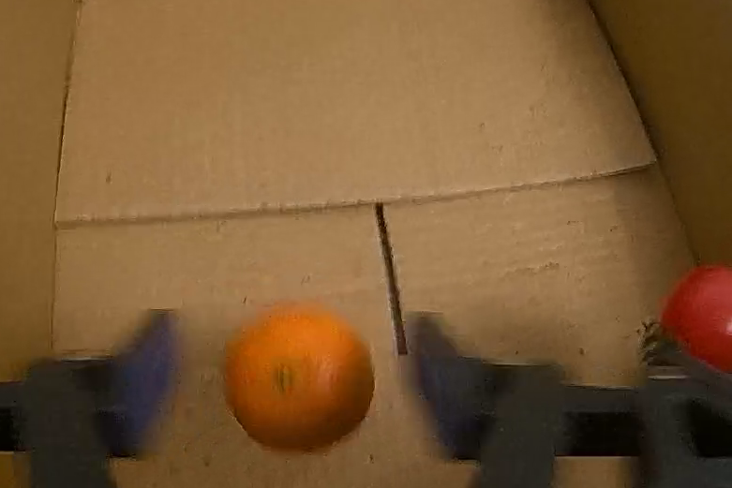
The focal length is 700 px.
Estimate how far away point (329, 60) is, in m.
0.322
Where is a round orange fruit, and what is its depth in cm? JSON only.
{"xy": [300, 376], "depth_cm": 12.2}
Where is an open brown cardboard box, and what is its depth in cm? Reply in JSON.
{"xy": [317, 95], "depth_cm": 31.3}
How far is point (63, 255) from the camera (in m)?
0.271
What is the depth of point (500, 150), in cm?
29.6
